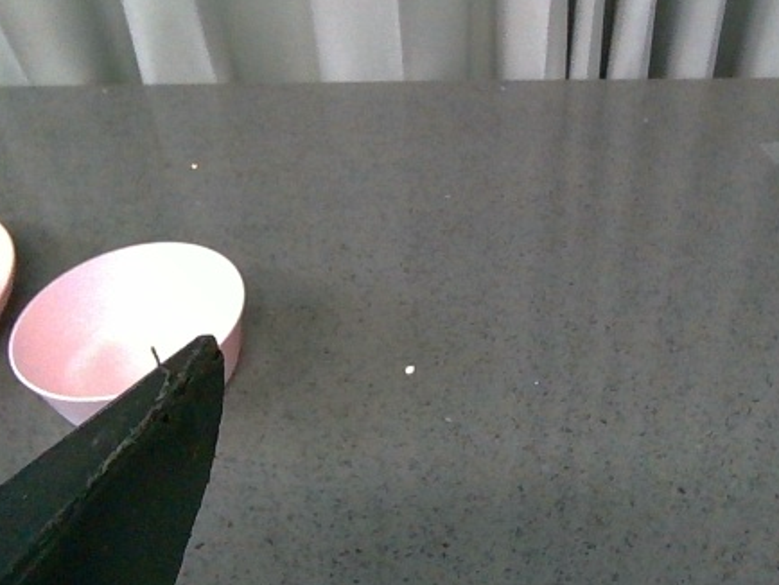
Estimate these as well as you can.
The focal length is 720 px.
(1) The bowl near <113, 316> right of the gripper?
Solution: No.
(2) Measured only along the gripper's pointing direction, how far away from the fingertips is the bowl near <113, 316>? [cm]
Solution: 25.7 cm.
